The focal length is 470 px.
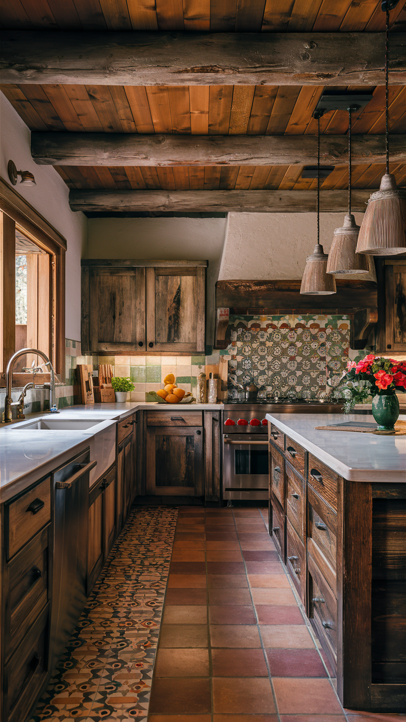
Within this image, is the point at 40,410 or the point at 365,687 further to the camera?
the point at 40,410

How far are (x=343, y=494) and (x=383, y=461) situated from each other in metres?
0.17

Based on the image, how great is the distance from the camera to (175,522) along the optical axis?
374 cm

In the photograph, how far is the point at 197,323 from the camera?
14.9ft

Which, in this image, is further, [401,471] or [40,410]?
[40,410]

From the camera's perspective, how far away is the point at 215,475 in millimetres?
4215

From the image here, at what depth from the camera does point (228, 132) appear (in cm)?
322

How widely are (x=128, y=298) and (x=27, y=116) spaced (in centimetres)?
189

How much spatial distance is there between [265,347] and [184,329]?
34.0 inches

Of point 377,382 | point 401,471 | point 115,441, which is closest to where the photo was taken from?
point 401,471

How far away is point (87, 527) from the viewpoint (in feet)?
7.26

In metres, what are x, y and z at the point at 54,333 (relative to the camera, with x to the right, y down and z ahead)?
(-1.15, -0.22, 3.69)

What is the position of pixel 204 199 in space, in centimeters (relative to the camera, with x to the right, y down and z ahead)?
(1, -144, 424)

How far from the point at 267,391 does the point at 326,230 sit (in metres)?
1.64

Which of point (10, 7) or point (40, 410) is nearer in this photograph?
point (10, 7)

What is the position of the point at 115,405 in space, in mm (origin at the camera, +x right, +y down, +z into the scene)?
(-774, 391, 4176)

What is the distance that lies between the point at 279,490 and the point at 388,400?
0.97 m

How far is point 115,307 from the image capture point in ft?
14.9

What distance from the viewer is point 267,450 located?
4.20 meters

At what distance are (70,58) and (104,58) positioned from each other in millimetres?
161

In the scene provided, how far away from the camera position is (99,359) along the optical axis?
4879 mm

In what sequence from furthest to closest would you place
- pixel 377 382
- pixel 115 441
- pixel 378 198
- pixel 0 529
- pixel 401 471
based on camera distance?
1. pixel 115 441
2. pixel 377 382
3. pixel 378 198
4. pixel 401 471
5. pixel 0 529

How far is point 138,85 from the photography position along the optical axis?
7.69ft
